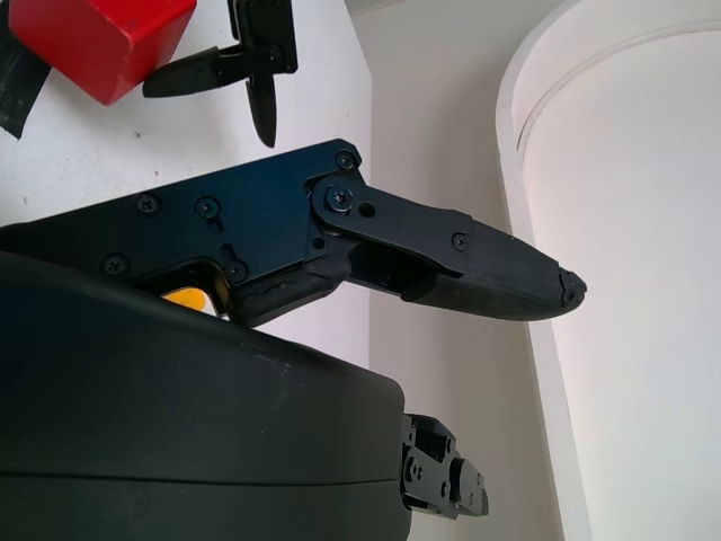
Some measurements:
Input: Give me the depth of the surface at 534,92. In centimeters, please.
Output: 90.2 cm
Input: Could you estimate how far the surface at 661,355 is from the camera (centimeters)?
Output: 67.4 cm
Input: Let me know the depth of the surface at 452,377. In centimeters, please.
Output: 71.5 cm
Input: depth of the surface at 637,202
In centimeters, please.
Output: 77.4 cm
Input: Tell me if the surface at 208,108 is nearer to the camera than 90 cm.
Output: Yes
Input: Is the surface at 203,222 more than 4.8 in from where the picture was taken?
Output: No
